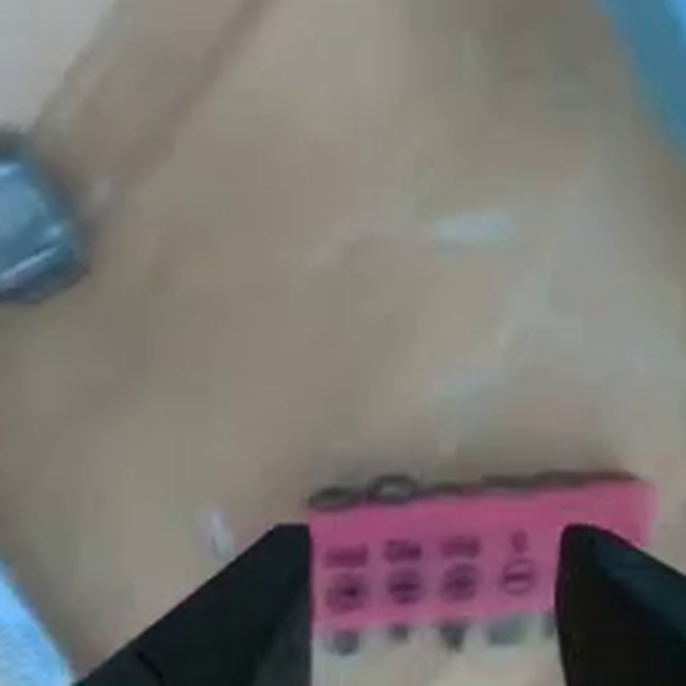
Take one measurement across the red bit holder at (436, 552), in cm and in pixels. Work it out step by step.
Actual size ≈ 2.1 cm
Edges: (478, 482), (483, 628)
Size in pixels = √((483 − 478)² + (628 − 482)²) = 146 px
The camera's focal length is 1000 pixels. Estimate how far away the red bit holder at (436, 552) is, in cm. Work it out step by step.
Distance = focal length × actual size / size in pixels = 1000 × 2.1 / 146 = 14.4 cm
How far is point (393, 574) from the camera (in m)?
0.139
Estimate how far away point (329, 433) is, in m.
0.141
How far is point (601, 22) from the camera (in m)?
0.134
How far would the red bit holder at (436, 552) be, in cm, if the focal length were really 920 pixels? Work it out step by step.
Distance = focal length × actual size / size in pixels = 920 × 2.1 / 146 = 13.2 cm
